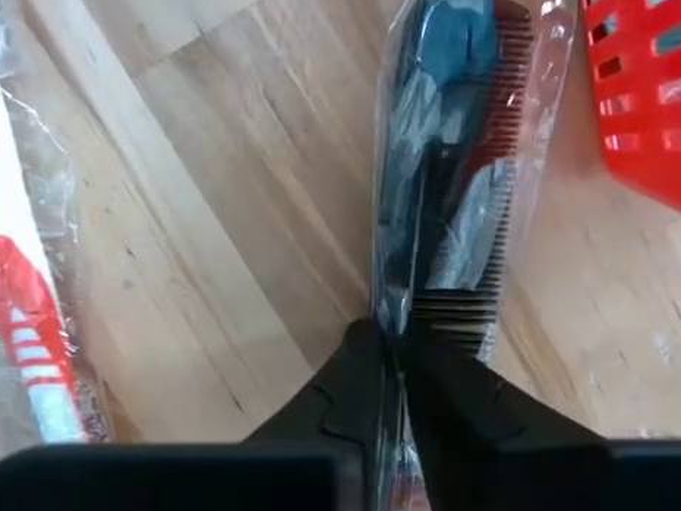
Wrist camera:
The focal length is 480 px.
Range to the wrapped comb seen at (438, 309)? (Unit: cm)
9.7 centimetres
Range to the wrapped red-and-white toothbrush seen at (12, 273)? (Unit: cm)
9.6 centimetres
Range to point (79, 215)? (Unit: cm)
9.7 centimetres
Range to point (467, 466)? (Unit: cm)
6.4 centimetres
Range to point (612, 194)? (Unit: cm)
9.9 centimetres
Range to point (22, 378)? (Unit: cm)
10.1 centimetres
